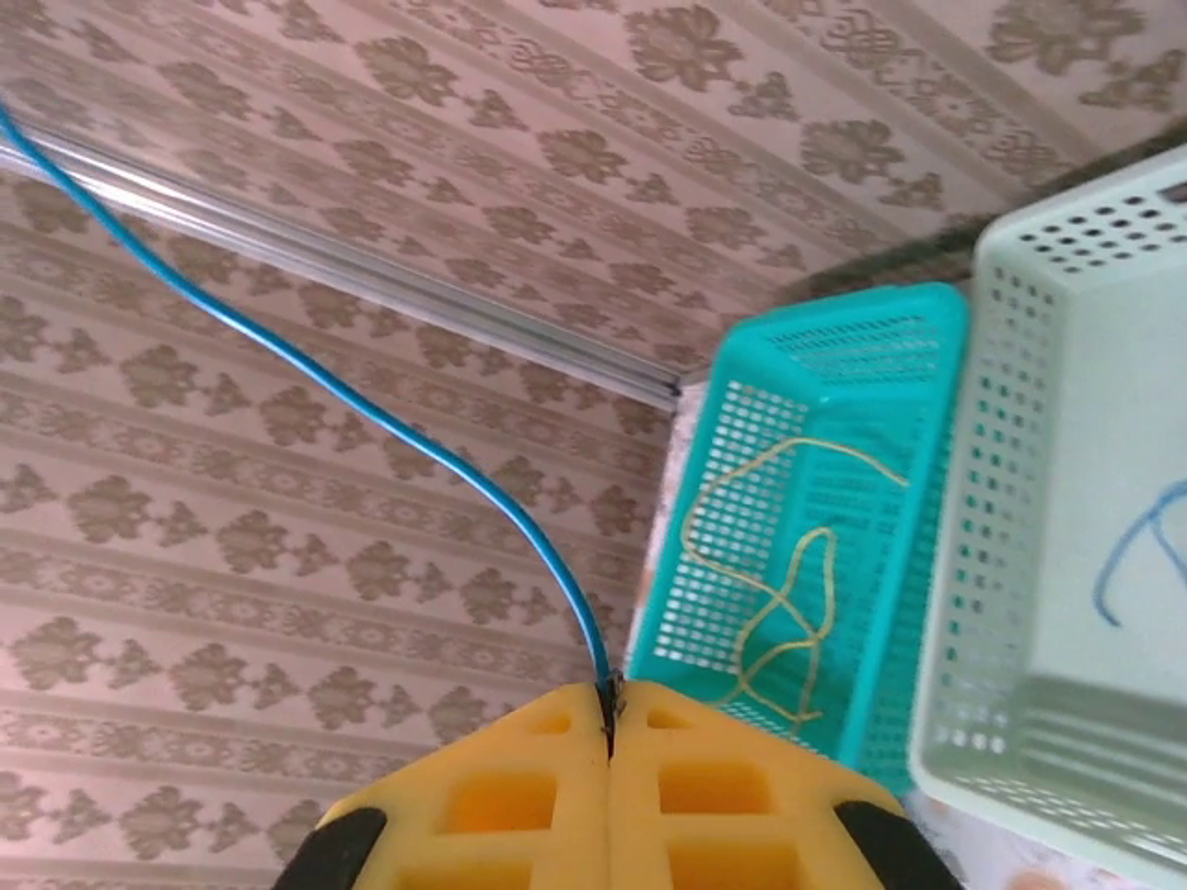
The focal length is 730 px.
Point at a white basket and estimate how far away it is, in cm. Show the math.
Position in the image: (1048, 733)
Edges: (1048, 201), (1048, 842)
Span in pixels = 842 - 201 = 641 px
Physical span ≈ 33.7 cm
Distance = focal length · physical span / span in pixels = 730 · 33.7 / 641 = 38.4 cm
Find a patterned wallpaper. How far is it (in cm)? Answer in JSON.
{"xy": [620, 167], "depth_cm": 55.3}
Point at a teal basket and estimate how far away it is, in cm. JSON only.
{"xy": [850, 371], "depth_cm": 60.1}
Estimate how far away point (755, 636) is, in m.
0.641
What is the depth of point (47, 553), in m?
0.687
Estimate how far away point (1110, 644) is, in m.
0.393
